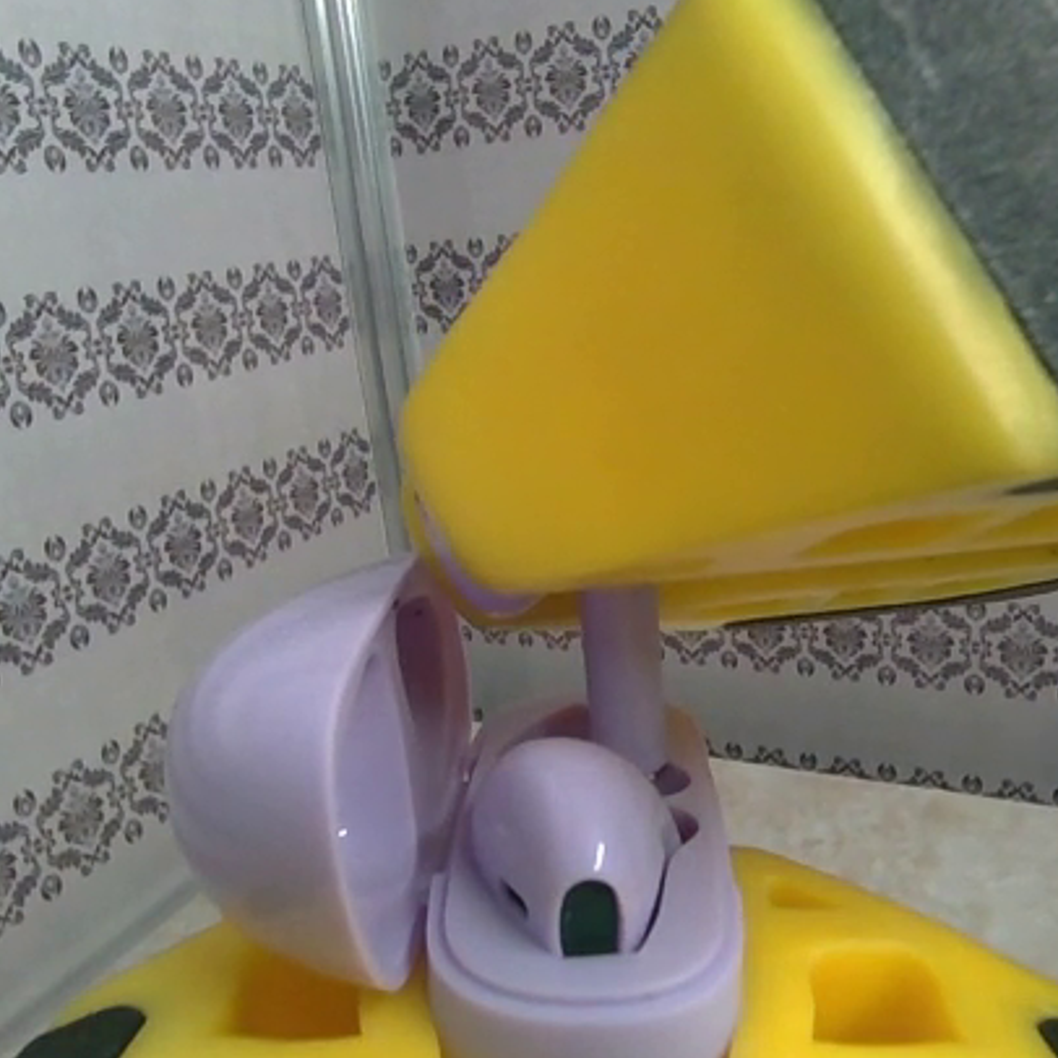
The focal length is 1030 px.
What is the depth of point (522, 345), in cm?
6.4
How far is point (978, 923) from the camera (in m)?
0.54
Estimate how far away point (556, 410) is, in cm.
6.3
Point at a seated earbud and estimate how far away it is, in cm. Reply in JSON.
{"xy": [571, 827], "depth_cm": 6.4}
